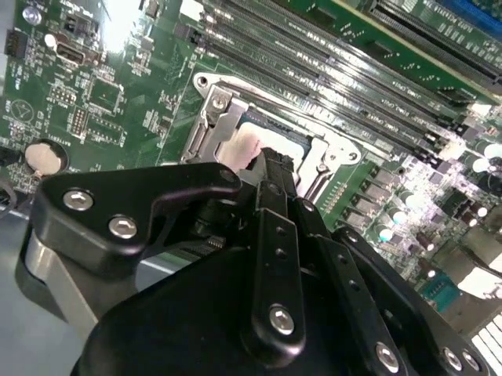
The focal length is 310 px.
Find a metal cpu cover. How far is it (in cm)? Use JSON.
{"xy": [232, 128], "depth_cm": 16.7}
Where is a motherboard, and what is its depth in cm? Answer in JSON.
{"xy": [377, 93], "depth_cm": 16.4}
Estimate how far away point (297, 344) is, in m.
0.06
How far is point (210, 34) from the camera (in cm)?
15.2
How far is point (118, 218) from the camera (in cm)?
7.1
